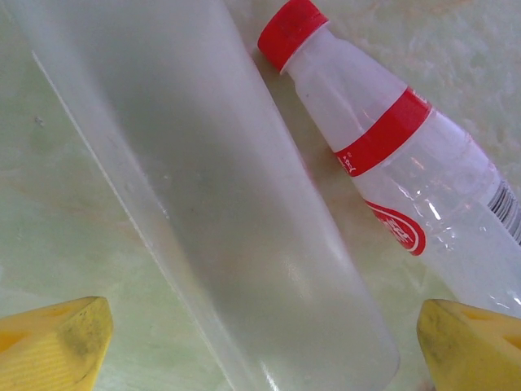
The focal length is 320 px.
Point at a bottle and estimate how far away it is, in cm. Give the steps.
Position in the image: (429, 183)
Opposite edges: (363, 196), (448, 119)
Size in pixels = sqrt((448 - 363)**2 + (196 - 119)**2) = 115 px
Real size ~ 4.9 cm
Depth = focal length * real size / size in pixels = 320 * 4.9 / 115 = 13.6 cm
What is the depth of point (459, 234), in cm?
13.7
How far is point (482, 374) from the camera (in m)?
0.069
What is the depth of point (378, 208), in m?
0.147
